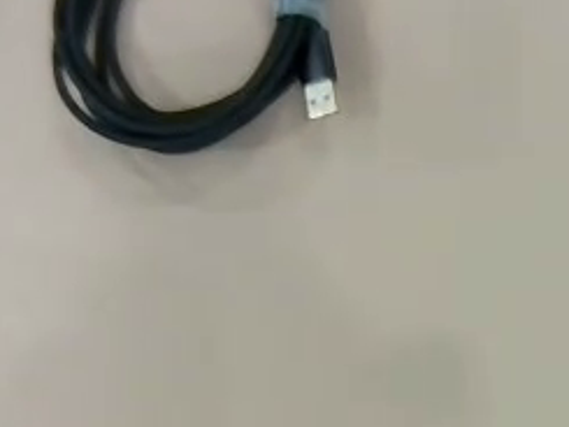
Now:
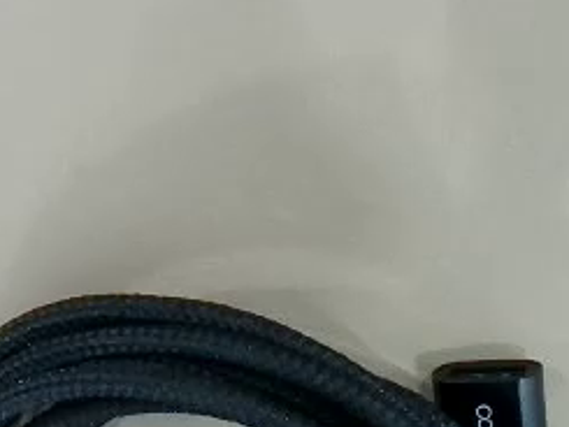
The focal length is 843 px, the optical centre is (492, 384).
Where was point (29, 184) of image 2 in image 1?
out of view
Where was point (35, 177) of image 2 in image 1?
out of view
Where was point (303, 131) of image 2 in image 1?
out of view
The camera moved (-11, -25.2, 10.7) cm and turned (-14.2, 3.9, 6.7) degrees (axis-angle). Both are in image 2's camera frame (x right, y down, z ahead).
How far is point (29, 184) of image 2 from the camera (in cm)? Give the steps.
Match in image 1: out of view, so can't triangulate
Estimated depth ≈ 12.5 cm
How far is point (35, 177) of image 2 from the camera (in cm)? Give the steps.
Match in image 1: out of view, so can't triangulate
Estimated depth ≈ 12.5 cm
